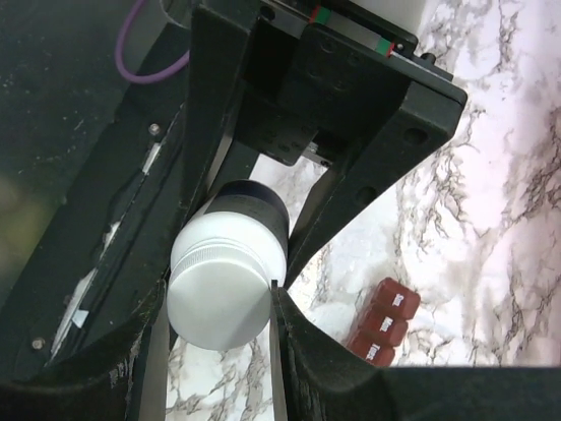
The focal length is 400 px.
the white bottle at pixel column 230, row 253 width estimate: 4.8 cm
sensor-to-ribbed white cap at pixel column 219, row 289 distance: 14.1 cm
